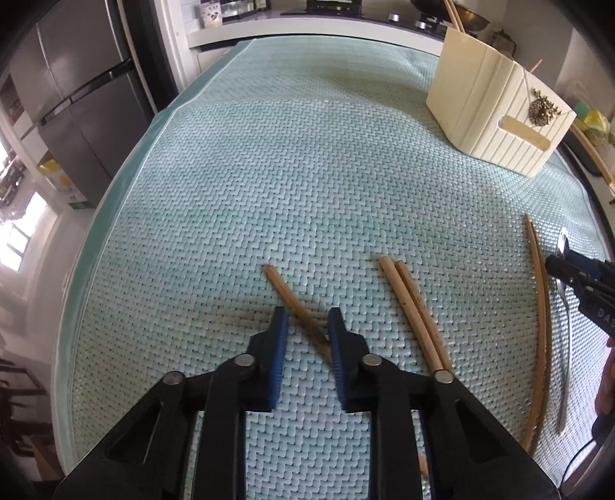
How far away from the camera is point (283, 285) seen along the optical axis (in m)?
0.136

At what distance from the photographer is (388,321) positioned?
12.7 cm

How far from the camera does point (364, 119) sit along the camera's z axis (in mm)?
211

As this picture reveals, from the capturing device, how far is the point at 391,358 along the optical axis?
11.8 centimetres

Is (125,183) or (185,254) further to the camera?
(125,183)

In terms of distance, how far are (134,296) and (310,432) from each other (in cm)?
14.1

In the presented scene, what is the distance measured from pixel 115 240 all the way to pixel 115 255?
0.016 m

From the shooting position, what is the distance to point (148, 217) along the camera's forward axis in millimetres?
161

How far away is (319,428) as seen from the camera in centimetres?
10.1

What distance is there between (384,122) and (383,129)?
1.2 cm

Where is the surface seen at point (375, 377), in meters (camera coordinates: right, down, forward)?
(0.022, 0.039, 0.066)

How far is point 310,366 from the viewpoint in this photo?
0.117 metres

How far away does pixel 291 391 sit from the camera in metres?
0.110

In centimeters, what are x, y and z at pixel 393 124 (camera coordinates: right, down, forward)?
(9.2, -13.6, 20.9)

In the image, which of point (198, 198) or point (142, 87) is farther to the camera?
point (142, 87)

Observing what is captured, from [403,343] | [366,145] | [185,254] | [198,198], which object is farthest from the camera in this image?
[366,145]

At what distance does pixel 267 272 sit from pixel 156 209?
4.43 inches

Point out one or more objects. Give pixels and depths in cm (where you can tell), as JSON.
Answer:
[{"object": "holder", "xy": [496, 112]}, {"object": "teal woven mat", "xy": [307, 173], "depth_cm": 17.8}, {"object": "single wooden chopstick", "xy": [286, 290], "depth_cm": 13.5}, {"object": "fridge", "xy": [77, 89]}]
